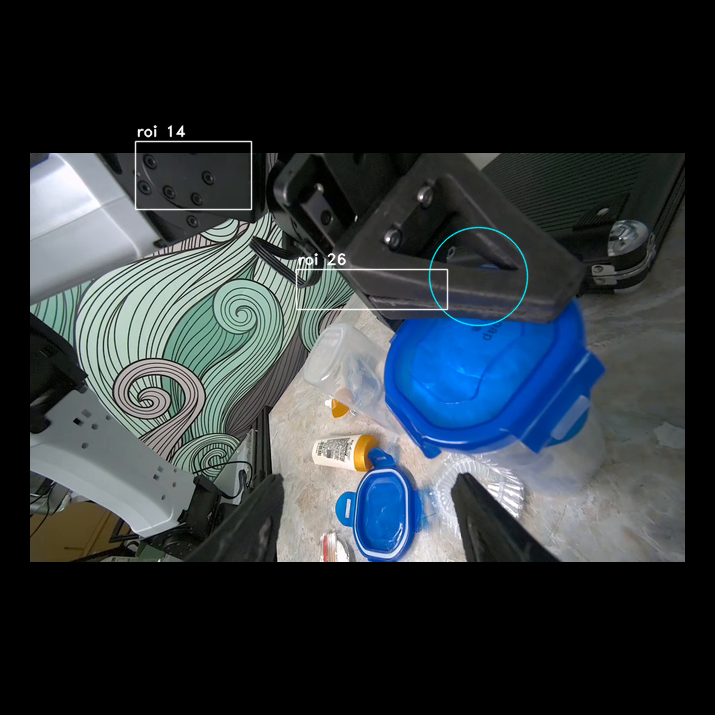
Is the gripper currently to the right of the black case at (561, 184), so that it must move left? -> no
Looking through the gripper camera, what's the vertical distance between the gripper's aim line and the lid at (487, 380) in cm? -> up by 3.9
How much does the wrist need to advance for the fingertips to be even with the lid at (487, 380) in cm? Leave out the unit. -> 1.6
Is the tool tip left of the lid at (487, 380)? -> yes
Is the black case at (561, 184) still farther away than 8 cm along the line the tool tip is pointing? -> yes
